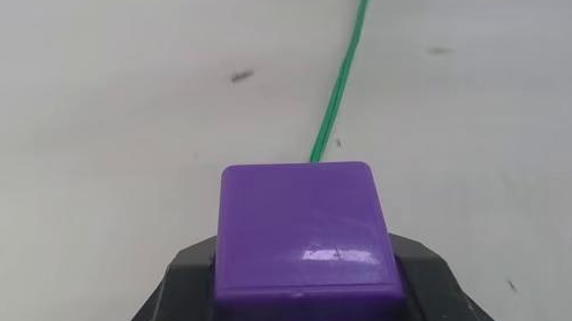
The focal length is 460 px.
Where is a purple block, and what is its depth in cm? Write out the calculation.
Location: (304, 252)
Opposite edges: (215, 269), (395, 266)
Span in pixels = √((395 - 215)² + (269 - 266)²) = 180 px
True span ≈ 2.9 cm
Distance = focal length × true span / span in pixels = 460 × 2.9 / 180 = 7.4 cm
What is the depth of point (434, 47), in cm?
15.3
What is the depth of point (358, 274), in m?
0.073
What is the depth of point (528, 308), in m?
0.103
